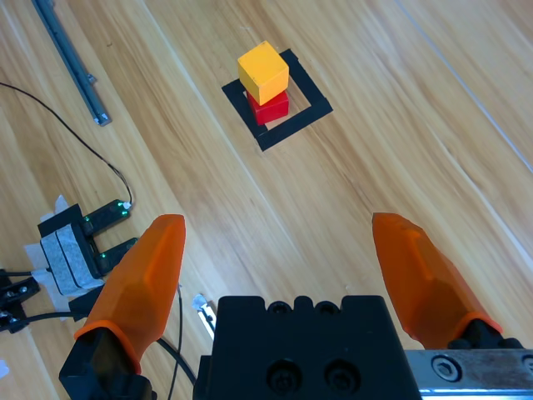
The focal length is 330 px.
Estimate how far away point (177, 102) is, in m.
0.416
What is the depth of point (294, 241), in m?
0.380
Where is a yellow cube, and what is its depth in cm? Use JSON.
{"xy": [264, 73], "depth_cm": 32.9}
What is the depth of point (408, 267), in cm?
11.6
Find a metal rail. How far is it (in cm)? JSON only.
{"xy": [70, 62], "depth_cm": 41.6}
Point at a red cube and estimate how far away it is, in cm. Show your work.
Pixel: (271, 108)
Edge pixels: (251, 108), (288, 108)
Span in the image = 288 - 251 = 37 px
True span ≈ 4.5 cm
Distance from the camera = focal length · true span / span in the image = 330 · 4.5 / 37 = 40.1 cm
